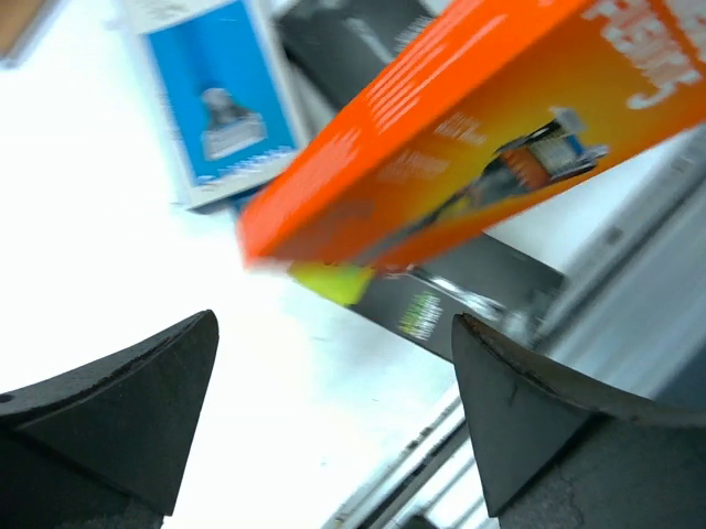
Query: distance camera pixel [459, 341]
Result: Maybe 5.6 inches.
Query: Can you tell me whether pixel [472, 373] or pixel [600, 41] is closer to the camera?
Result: Closer: pixel [600, 41]
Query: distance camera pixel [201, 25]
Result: Pixel [201, 25] sits about 13.5 inches away.
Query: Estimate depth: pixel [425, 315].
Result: Roughly 12.6 inches from the viewpoint.
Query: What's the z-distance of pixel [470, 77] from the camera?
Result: Maybe 4.2 inches.
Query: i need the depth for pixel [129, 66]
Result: 14.9 inches from the camera.
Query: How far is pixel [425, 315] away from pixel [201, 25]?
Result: They're about 11.4 inches apart.
